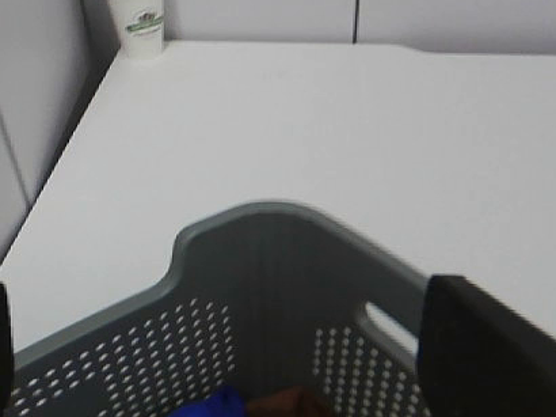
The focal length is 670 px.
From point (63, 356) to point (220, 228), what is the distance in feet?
0.371

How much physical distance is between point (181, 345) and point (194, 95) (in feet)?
1.611

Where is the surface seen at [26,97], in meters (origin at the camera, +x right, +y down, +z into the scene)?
(-0.277, -0.122, 0.712)

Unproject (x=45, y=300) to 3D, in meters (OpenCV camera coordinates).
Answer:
(-0.211, 0.084, 0.601)

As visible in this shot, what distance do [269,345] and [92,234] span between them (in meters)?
0.271

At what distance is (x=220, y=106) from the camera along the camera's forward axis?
84.0 cm

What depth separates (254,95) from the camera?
0.857m

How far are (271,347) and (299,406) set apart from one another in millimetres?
42

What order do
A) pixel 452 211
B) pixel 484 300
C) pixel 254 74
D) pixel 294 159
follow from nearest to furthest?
pixel 484 300, pixel 452 211, pixel 294 159, pixel 254 74

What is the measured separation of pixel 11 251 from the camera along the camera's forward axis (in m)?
0.652

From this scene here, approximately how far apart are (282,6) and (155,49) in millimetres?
194

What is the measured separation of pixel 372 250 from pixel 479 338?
0.274m

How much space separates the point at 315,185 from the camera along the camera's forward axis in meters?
0.717

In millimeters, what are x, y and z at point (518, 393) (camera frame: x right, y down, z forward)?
(31, 24, 94)

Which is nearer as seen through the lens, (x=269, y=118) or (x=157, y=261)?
(x=157, y=261)

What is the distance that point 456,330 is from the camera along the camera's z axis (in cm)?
11.1

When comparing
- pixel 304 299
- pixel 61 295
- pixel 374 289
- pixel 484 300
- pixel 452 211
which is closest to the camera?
pixel 484 300

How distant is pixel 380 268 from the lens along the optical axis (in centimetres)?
37.4

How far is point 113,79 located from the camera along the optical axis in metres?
0.896

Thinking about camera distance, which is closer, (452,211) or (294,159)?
(452,211)

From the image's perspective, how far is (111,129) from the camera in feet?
2.644

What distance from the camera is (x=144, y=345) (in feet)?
1.346

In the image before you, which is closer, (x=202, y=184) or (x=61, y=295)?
(x=61, y=295)
